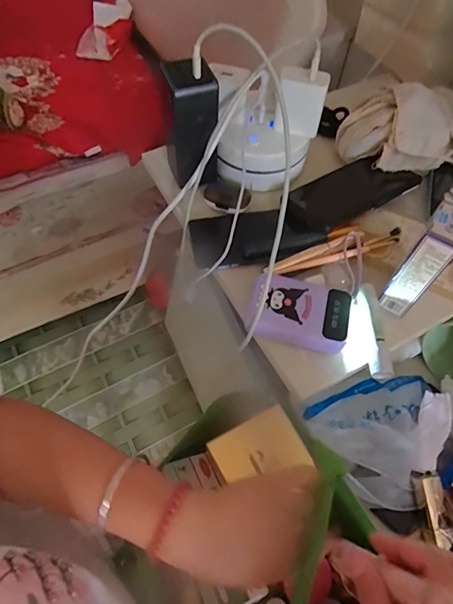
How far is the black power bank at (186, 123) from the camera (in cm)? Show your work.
Edge pixels: (190, 59), (201, 185)
Physical span ≈ 13.9 cm
Apparent span = √((201 - 190)² + (185 - 59)²) = 126 px
Focal length ≈ 410 px
Distance from the camera = focal length × physical span / apparent span = 410 × 13.9 / 126 = 45.2 cm
